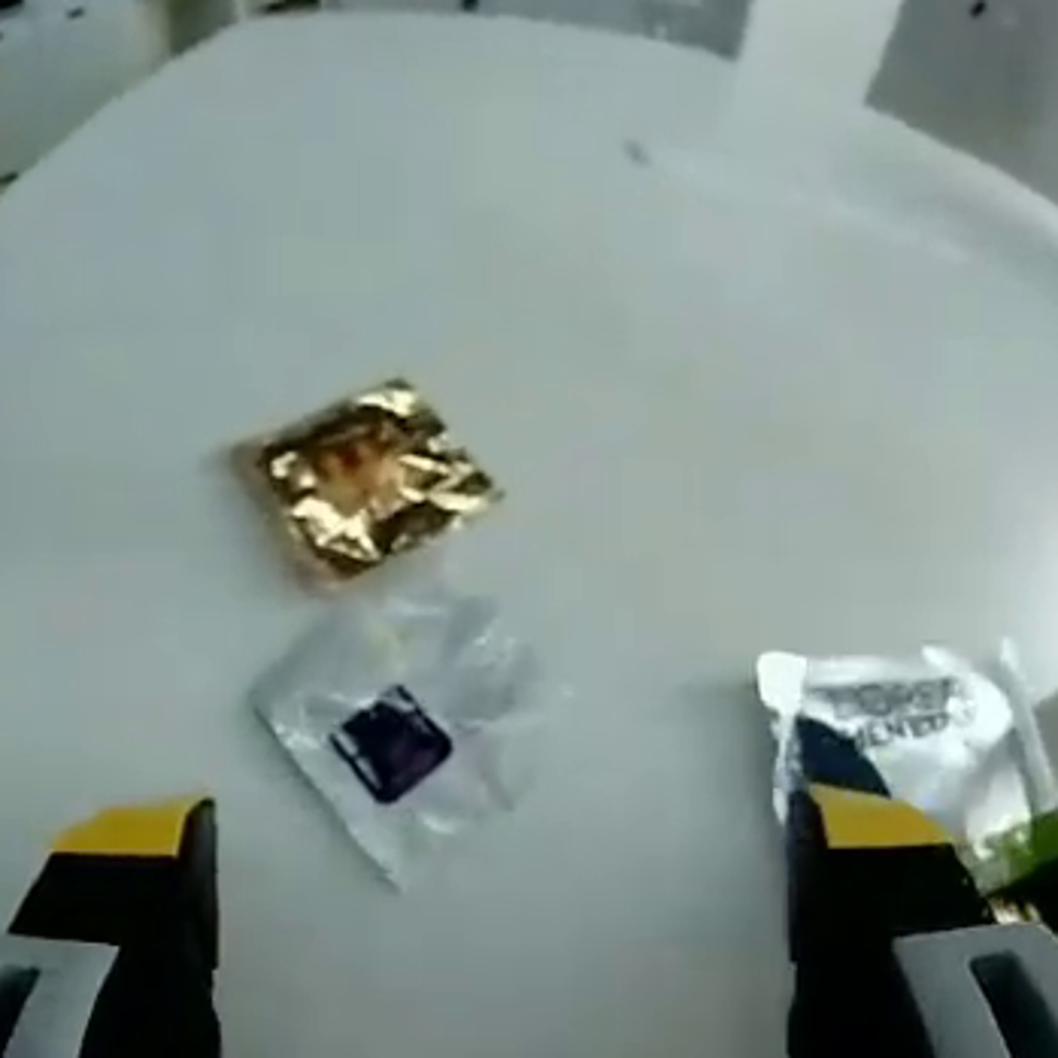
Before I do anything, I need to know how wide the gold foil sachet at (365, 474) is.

To fit around the gold foil sachet at (365, 474), the fingers should spread 0.058 m.

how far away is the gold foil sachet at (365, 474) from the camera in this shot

From the viewpoint of this photo, the gold foil sachet at (365, 474) is 0.187 m away.

